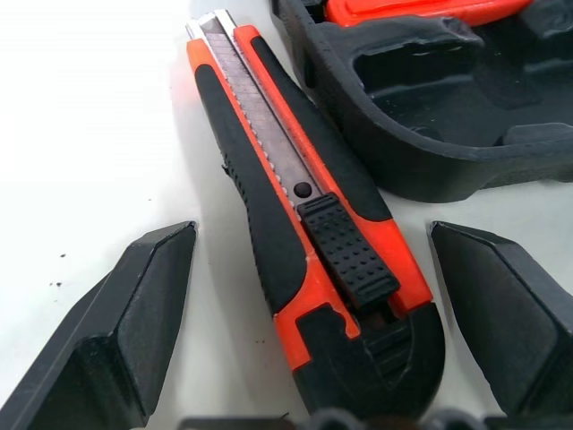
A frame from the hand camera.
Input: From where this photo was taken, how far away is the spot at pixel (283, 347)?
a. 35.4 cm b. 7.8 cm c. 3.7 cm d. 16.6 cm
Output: b
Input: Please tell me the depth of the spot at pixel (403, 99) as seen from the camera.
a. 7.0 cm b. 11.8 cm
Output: b
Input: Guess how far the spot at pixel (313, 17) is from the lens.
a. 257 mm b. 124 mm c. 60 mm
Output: b
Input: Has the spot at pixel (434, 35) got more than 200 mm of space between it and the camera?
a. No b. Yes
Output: a
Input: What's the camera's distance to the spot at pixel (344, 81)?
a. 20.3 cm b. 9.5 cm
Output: b
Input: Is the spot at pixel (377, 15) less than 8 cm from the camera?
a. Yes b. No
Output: b
